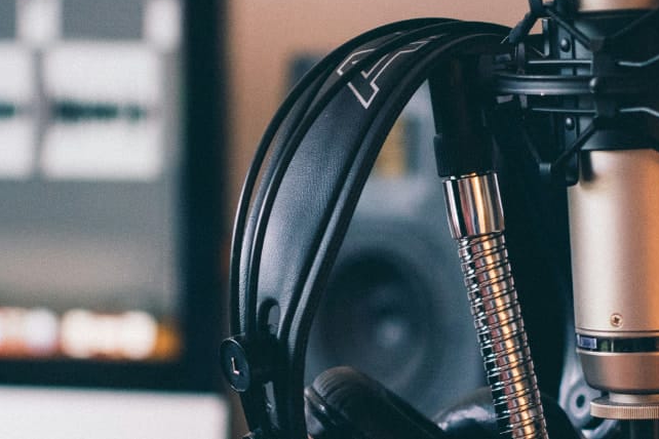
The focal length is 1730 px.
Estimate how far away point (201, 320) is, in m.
1.248
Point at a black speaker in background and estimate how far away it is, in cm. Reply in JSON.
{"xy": [400, 280], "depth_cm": 115.5}
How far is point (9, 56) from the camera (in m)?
1.298
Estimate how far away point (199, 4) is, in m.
1.264
